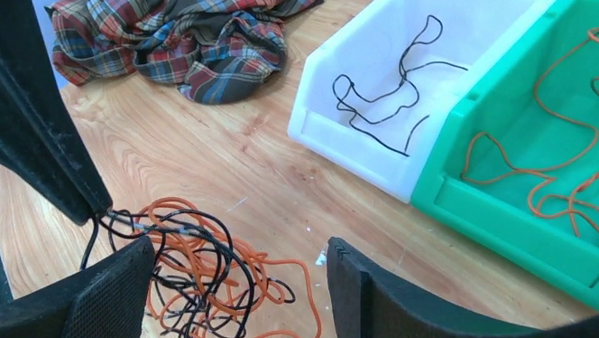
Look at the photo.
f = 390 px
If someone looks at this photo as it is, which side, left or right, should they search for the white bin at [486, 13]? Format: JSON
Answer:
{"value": "right"}
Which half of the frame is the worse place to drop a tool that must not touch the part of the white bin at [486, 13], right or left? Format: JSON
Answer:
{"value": "right"}
